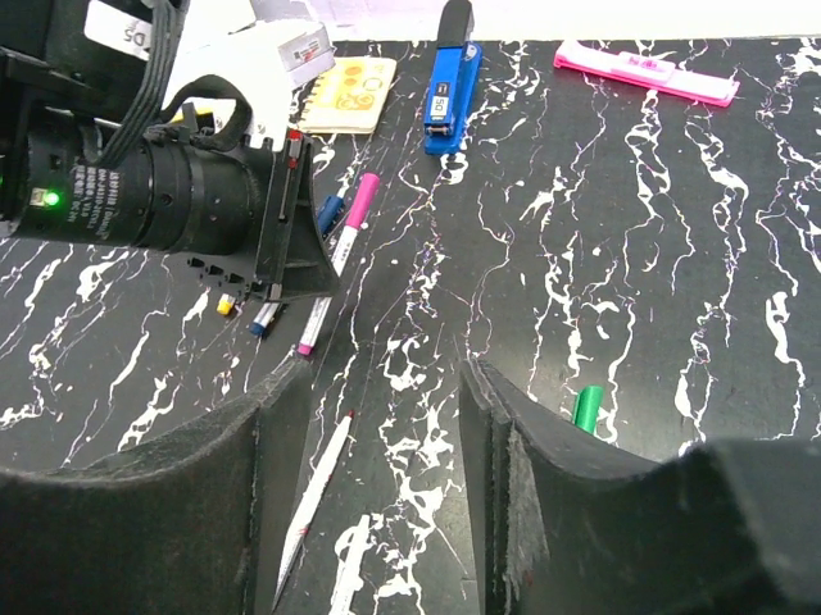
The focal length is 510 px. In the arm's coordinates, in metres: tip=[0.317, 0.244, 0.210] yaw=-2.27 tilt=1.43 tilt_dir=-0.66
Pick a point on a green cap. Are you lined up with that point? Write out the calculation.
Green cap: at (586, 406)
Going straight down, the gripper lands at: (460, 497)
Offset right in the picture ~ 0.084 m
Offset up in the picture ~ 0.048 m
Picture right, in the arm's axes = (cos(yaw), sin(yaw)) = (cos(-2.27), sin(-2.27)) = (-0.644, -0.765)
Picture up, in the arm's axes = (-sin(yaw), cos(yaw)) = (0.765, -0.644)
Move = offset right * picture right + offset up * picture up = 0.084 * (-0.644, -0.765) + 0.048 * (0.765, -0.644) = (-0.017, -0.095) m
Target = tip + move = (0.317, 0.244) + (-0.017, -0.095) = (0.300, 0.149) m
Distance to move = sqrt((-0.017)**2 + (-0.095)**2) = 0.097 m
Lined up (within 0.02 m)? 0.097 >= 0.02, so no
